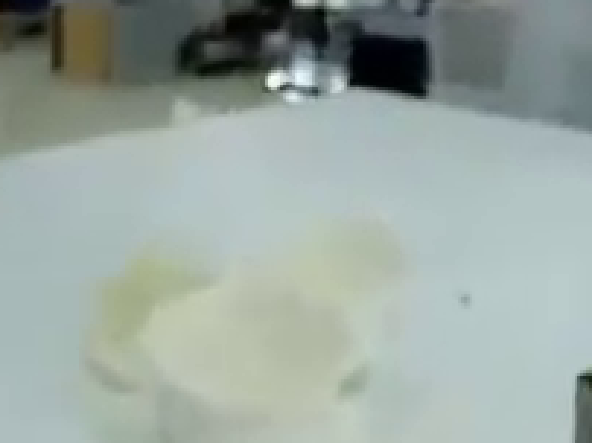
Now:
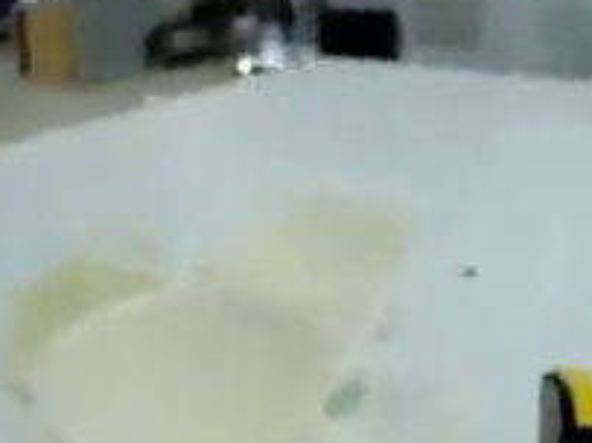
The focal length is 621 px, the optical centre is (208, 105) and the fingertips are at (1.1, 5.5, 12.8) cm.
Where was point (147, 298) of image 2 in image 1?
[210, 293]
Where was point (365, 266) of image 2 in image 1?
[375, 279]
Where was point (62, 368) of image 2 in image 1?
[167, 338]
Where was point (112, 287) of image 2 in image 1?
[176, 283]
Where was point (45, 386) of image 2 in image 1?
[155, 349]
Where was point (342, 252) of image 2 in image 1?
[373, 269]
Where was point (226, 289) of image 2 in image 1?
[275, 289]
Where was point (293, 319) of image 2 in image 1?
[323, 314]
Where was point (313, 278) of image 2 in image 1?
[338, 287]
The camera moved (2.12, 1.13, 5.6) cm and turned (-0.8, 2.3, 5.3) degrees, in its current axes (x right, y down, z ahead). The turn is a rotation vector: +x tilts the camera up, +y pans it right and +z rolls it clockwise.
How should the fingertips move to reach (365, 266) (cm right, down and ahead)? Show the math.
Same point in image 1: (375, 279)
Lens distortion: too large to triangulate
Estimated depth ≈ 18.5 cm
Right of the camera ≈ 4.9 cm
Down from the camera ≈ 5.0 cm
Offset = (right, down, depth) - fingertips = (4.9, 5.0, 18.5) - (1.1, 5.5, 12.8) = (3.8, -0.5, 5.7) cm
Between the fingers? no
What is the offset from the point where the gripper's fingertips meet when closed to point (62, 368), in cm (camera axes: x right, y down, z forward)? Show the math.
Same point in image 1: (167, 338)
Lens distortion: too large to triangulate
Estimated depth ≈ 14.1 cm
Right of the camera ≈ -3.6 cm
Down from the camera ≈ 6.5 cm
Offset = (right, down, depth) - fingertips = (-3.6, 6.5, 14.1) - (1.1, 5.5, 12.8) = (-4.7, 1.0, 1.3) cm
Between the fingers? maybe
